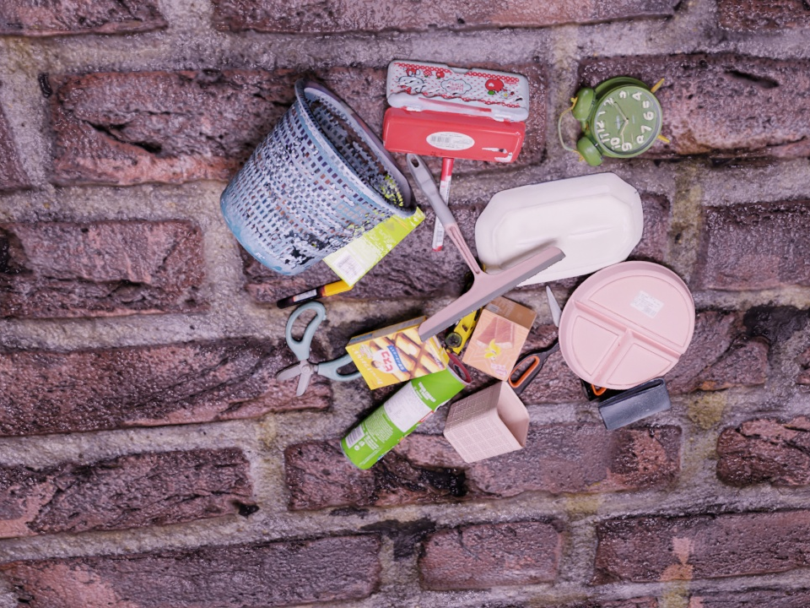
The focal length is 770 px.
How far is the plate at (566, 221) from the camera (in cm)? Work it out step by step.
Opposite edges: (476, 244), (643, 215)
Actual size across the view: about 26.2 cm
Size in the image = sqrt((643 - 476)^2 + (244 - 215)^2) = 169 px
Distance = focal length * actual size / size in the image = 770 * 26.2 / 169 = 119.4 cm
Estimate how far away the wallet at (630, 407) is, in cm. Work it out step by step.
Opposite edges: (601, 417), (667, 391)
Actual size across the view: about 12.1 cm
Size in the image = sqrt((667 - 601)^2 + (417 - 391)^2) = 71 px
Distance = focal length * actual size / size in the image = 770 * 12.1 / 71 = 131.2 cm
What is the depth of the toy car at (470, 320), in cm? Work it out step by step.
Opposite edges: (470, 276), (445, 347)
Actual size across the view: about 11.7 cm
Size in the image = sqrt((470 - 445)^2 + (347 - 276)^2) = 75 px
Distance = focal length * actual size / size in the image = 770 * 11.7 / 75 = 120.1 cm
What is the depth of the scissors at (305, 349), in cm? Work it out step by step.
Opposite edges: (303, 303), (345, 381)
Actual size across the view: about 14.2 cm
Size in the image = sqrt((345 - 303)^2 + (381 - 303)^2) = 89 px
Distance = focal length * actual size / size in the image = 770 * 14.2 / 89 = 122.9 cm
